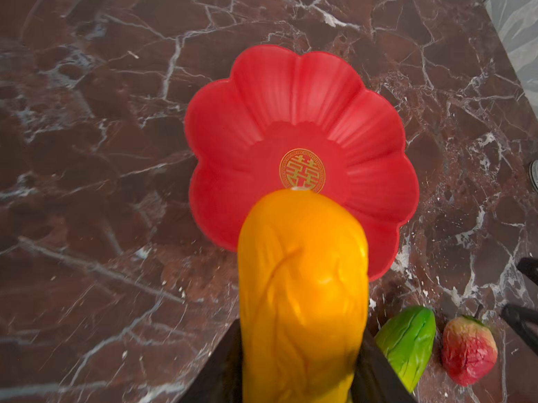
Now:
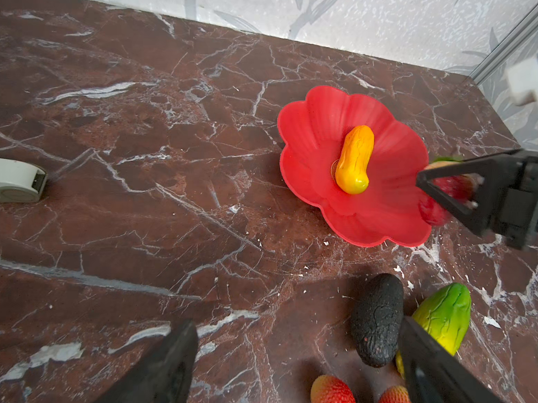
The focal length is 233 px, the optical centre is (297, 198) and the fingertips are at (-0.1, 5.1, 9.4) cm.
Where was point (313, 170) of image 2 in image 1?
[255, 174]
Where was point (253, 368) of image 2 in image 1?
out of view
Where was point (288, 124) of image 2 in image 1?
[201, 125]
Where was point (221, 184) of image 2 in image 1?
[120, 219]
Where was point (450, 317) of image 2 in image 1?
[408, 357]
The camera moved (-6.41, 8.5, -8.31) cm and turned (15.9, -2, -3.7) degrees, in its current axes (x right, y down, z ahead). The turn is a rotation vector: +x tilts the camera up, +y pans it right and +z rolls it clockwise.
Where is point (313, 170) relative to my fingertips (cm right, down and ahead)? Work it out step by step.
Match in image 1: (255, 174)
Lens distortion: small
With the camera's turn undone = (255, 174) rotated by (-15.9, 2, 3.7) degrees = (263, 237)
Shift in y = 237 − 170 = 67 px
Pixels from centre = 237 − 198 = 39 px
Depth = (focal length × move down − pixels from centre × move ahead) ÷ shift = (233 × 8.5 − 39 × (-8.31)) ÷ 67 = (1980.5 − (-324.09)) ÷ 67 = 2304.59 ÷ 67 = 34.4 cm
Right of the camera ≈ 2.3 cm
Down from the camera ≈ -3.8 cm
From the fingertips = (right, down, depth) − fingertips = (2.3, -3.8, 34.4) − (-0.1, 5.1, 9.4) = (2.4, -8.9, 25.0) cm
If I closed now, would that point be between the fingertips? no
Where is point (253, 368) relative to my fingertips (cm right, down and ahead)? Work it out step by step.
Match in image 1: out of view, so can't triangulate
Estimated depth ≈ 22.1 cm
Right of the camera ≈ -4.2 cm
Down from the camera ≈ 15.1 cm
From the fingertips = (right, down, depth) − fingertips = (-4.2, 15.1, 22.1) − (-0.1, 5.1, 9.4) = (-4.1, 10.0, 12.7) cm
If I closed now, would that point be between the fingertips? no
